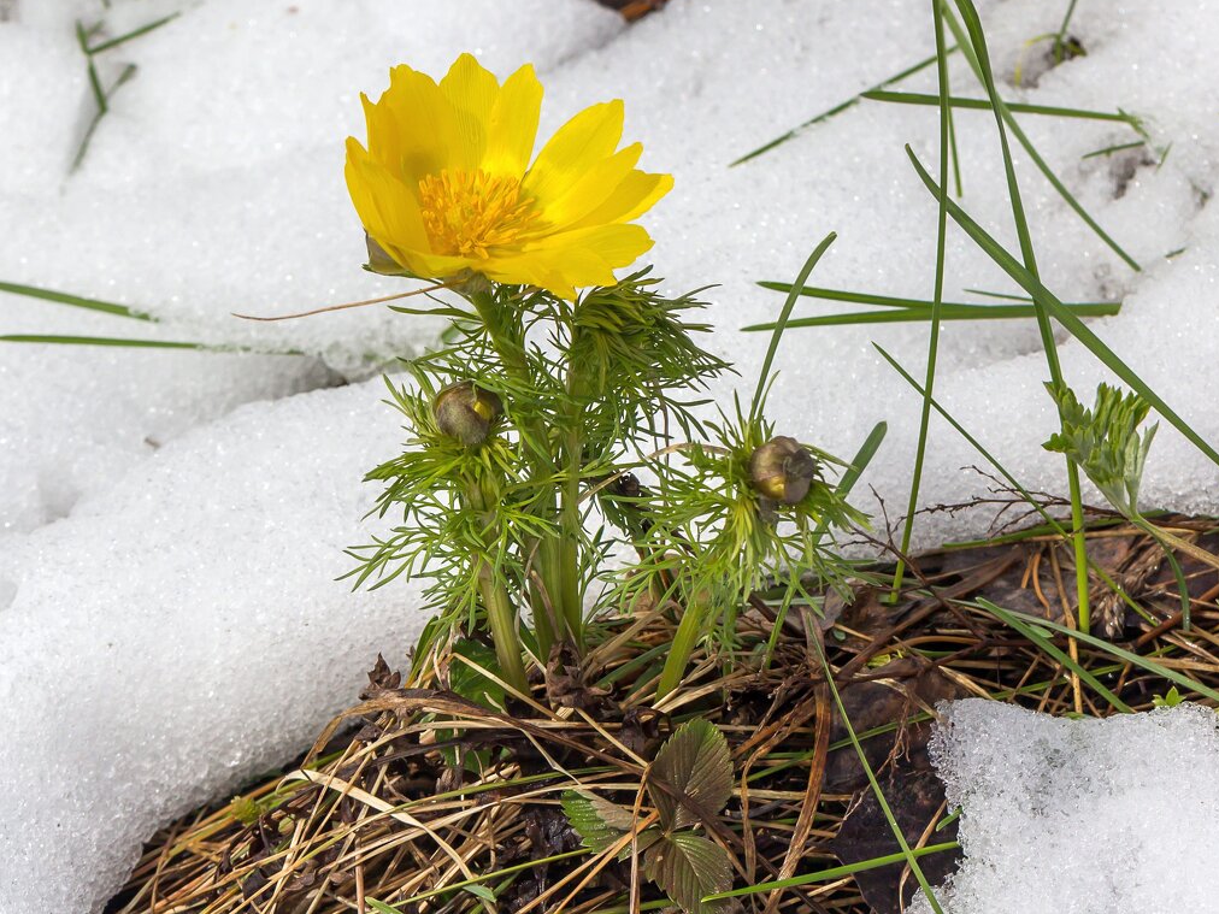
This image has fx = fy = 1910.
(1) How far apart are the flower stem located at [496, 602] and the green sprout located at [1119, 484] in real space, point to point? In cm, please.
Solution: 10.7
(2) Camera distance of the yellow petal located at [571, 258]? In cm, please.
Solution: 27.3
